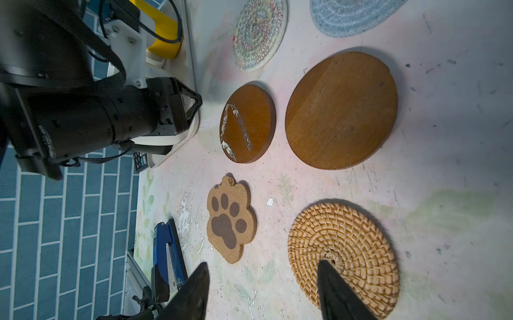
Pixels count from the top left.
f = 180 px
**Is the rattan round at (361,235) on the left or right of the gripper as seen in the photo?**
Right.

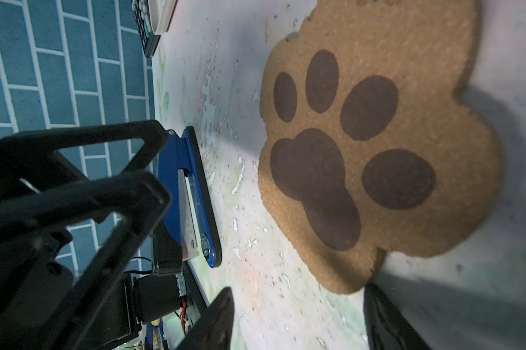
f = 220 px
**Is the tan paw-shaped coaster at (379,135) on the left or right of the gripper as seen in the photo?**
Right.

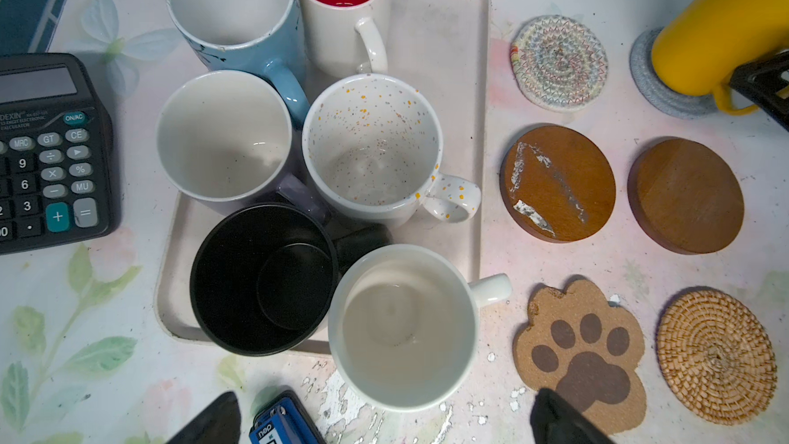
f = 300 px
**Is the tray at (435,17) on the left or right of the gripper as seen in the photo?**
Right.

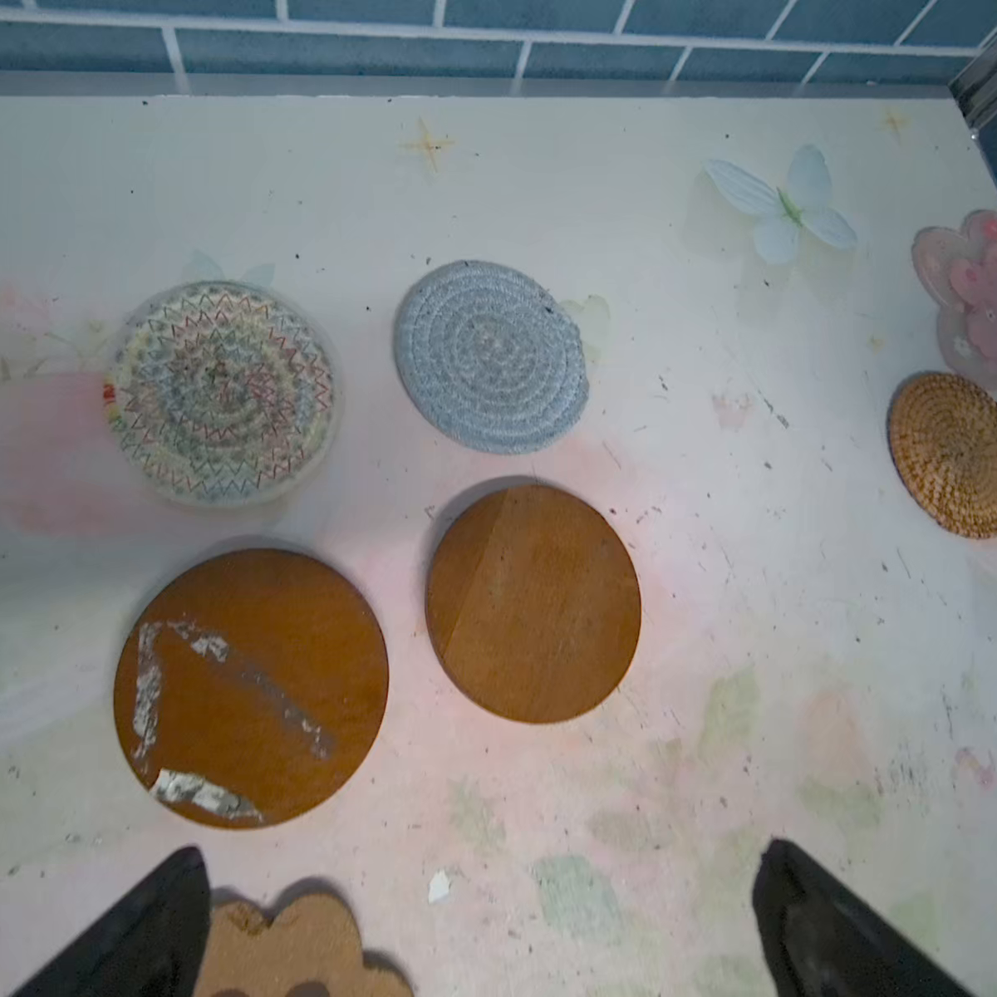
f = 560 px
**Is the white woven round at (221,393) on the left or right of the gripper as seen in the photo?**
Left.

